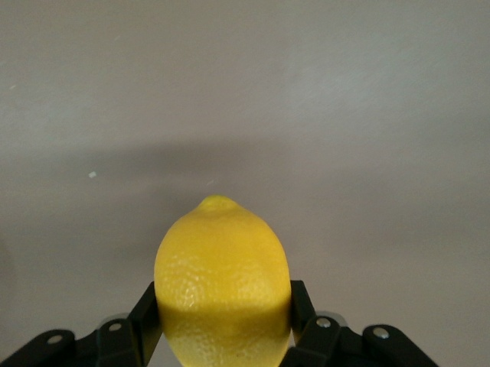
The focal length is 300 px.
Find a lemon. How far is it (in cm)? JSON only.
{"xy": [223, 286], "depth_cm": 11.8}
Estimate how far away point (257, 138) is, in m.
0.278
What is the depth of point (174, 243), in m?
0.133
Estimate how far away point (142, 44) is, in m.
0.264
